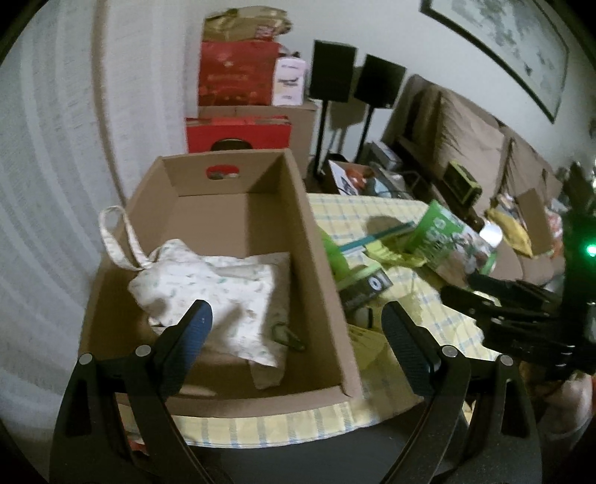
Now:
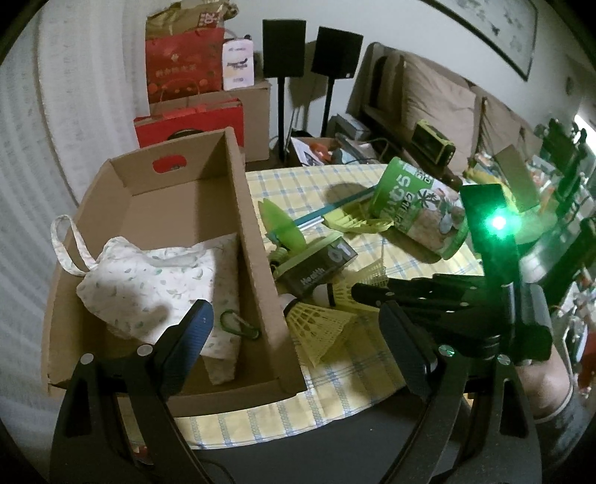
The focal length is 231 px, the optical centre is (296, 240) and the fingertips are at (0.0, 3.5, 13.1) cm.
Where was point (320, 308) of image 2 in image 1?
[361, 329]
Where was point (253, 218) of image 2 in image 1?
[319, 241]
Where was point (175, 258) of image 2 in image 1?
[230, 268]
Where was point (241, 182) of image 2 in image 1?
[304, 205]
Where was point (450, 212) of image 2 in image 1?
[475, 255]
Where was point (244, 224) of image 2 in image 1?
[312, 246]
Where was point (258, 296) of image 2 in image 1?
[327, 314]
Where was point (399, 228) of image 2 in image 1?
[429, 264]
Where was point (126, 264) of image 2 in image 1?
[189, 269]
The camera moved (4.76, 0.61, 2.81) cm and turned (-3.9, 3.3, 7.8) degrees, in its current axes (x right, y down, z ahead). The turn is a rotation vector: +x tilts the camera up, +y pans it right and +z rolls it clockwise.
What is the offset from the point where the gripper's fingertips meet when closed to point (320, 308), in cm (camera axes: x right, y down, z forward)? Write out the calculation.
In image 1: (361, 329)
Lens distortion: too large to triangulate
Depth by eye ≈ 21.6 cm
Right of the camera ≈ 2.4 cm
Down from the camera ≈ 6.6 cm
From the fingertips = (right, down, depth) − fingertips = (2.4, 6.6, 21.6) − (0.0, 3.5, 13.1) = (2.4, 3.1, 8.5) cm
If I closed now, would that point be between the fingertips? no
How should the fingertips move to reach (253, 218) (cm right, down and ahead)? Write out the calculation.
In image 1: (319, 241)
Lens distortion: small
With the camera's turn undone = (319, 241) rotated by (3.9, -3.3, -7.8) degrees = (305, 223)
Disparity in x = 305 − 253 = 52 px
Pixels from centre = 305 − 296 = 9 px
Depth = (focal length × move right − pixels from centre × move ahead) ÷ disparity = (231 × 4.76 − 9 × 2.81) ÷ 52 = (1099.56 − 25.29) ÷ 52 = 1074.27 ÷ 52 = 20.7 cm
Right of the camera = (x − centre x) × depth ÷ focal length = (253 − 296) × 20.7 ÷ 231 = -3.9 cm
Down from the camera = (y − centre y) × depth ÷ focal length = (218 − 240) × 20.7 ÷ 231 = -2.0 cm
From the fingertips = (right, down, depth) − fingertips = (-3.9, -2.0, 20.7) − (0.0, 3.5, 13.1) = (-3.9, -5.5, 7.6) cm
If I closed now, would that point be between the fingertips? no
